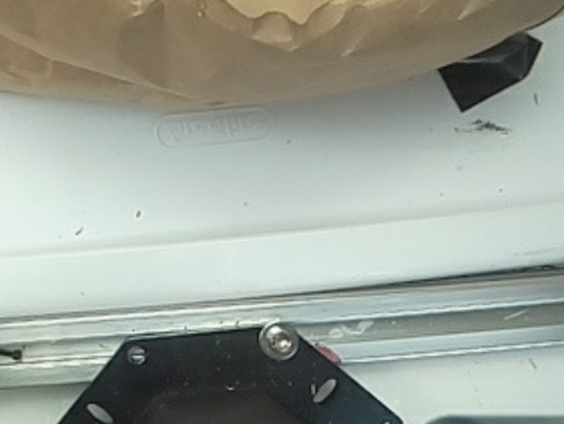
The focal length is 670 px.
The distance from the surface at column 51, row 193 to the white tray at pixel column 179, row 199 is 59 mm.
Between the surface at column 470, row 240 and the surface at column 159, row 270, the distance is 141 mm.
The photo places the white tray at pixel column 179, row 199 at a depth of 301 mm.
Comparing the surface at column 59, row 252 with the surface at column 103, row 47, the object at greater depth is the surface at column 59, row 252.
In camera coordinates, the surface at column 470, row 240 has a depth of 322 mm.
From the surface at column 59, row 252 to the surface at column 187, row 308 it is 65 mm.
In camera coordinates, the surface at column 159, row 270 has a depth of 299 mm.
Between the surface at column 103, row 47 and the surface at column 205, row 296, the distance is 149 mm.
